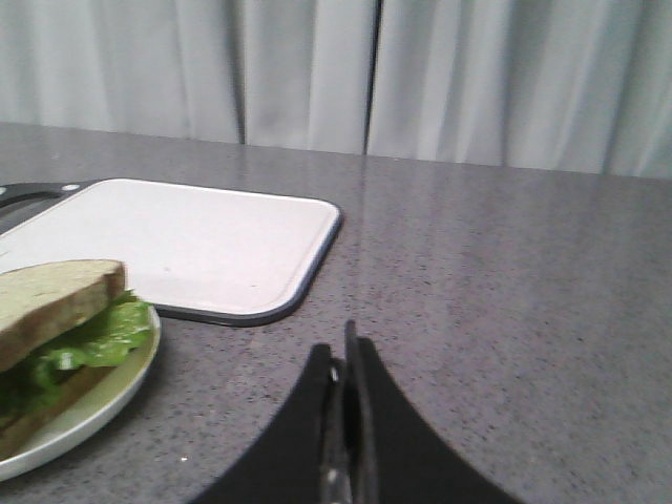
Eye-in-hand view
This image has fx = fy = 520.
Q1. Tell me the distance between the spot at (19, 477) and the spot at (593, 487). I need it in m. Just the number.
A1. 0.299

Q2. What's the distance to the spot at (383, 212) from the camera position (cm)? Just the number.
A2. 59.1

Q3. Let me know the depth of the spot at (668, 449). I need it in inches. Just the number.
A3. 11.7

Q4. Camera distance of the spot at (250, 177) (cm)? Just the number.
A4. 67.6

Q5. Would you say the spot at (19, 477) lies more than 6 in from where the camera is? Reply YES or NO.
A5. YES

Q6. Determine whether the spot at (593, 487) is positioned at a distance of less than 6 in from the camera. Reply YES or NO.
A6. NO

